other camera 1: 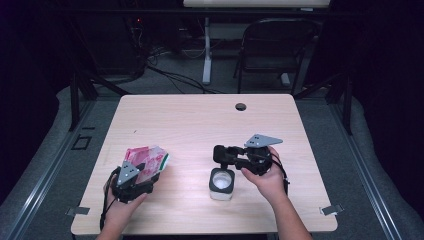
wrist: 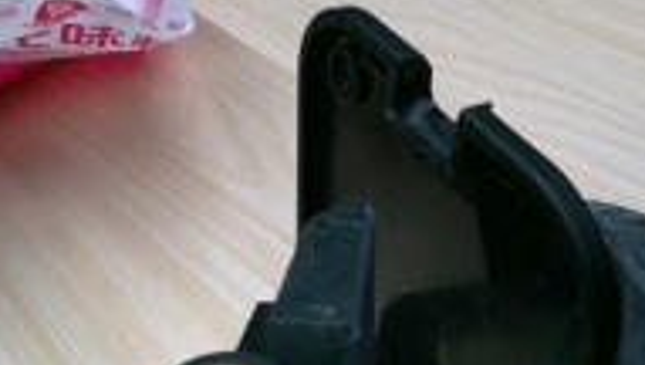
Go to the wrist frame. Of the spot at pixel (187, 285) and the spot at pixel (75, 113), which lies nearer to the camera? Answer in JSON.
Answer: {"result": "spot at pixel (187, 285)"}
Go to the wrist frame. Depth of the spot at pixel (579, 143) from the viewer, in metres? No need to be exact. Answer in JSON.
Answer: {"result_m": 0.31}
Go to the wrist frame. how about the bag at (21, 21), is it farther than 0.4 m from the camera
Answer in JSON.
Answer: {"result": false}
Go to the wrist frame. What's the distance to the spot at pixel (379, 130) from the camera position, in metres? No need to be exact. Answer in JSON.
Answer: {"result_m": 0.10}
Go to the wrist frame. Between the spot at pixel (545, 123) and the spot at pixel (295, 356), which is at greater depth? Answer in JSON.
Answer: {"result": "spot at pixel (545, 123)"}
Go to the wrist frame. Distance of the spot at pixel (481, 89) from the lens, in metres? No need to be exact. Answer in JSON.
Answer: {"result_m": 0.34}
